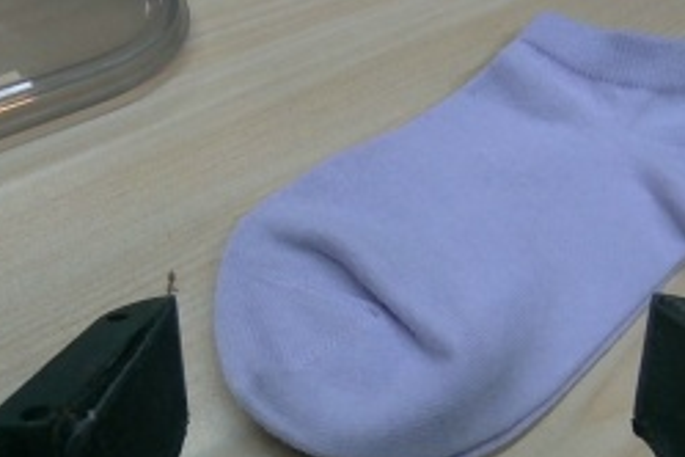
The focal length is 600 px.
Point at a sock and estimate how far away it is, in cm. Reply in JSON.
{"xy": [499, 243], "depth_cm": 16.3}
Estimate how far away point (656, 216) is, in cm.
17.8
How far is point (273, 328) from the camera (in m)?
0.14
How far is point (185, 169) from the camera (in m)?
0.16
